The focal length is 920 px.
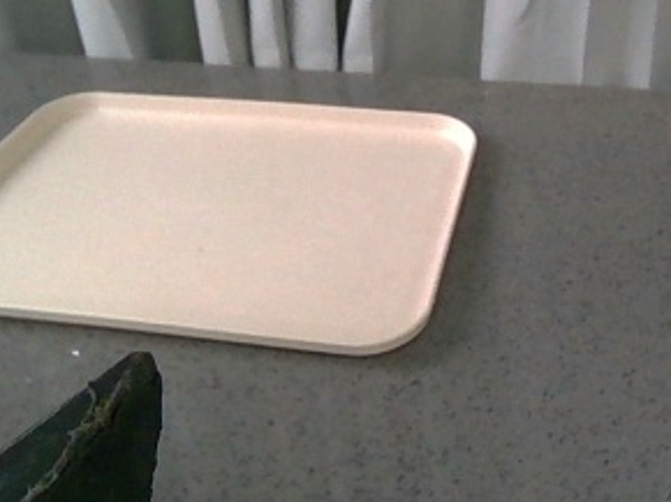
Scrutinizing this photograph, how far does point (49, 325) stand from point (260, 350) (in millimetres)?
114

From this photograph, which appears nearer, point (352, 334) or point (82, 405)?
point (82, 405)

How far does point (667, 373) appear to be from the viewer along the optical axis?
1.399 ft

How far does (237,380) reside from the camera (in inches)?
17.84

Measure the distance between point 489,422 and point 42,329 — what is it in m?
0.235

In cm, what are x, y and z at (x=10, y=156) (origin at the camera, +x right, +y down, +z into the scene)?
(-21.0, -6.3, 63.4)

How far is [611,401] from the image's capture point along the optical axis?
1.368ft

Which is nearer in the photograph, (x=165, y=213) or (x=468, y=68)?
(x=165, y=213)

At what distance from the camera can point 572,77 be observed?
2.173 feet

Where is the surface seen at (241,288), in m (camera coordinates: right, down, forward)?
(-0.048, 0.019, 0.508)

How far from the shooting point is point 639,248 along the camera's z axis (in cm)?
50.6

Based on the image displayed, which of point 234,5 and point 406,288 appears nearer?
point 406,288

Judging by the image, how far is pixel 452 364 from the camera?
1.469ft

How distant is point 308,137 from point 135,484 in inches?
21.50

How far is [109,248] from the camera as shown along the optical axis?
54.9 centimetres

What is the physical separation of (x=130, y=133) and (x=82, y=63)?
0.142m

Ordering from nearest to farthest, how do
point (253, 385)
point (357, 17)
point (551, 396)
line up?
point (551, 396) → point (253, 385) → point (357, 17)

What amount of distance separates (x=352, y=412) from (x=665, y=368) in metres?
0.149

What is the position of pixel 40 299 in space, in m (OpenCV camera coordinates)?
(-0.154, 0.025, 0.517)

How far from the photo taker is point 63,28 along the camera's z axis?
0.793 metres

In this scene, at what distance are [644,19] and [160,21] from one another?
389mm

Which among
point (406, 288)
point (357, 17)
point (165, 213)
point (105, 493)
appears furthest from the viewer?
point (357, 17)

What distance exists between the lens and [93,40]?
2.530ft
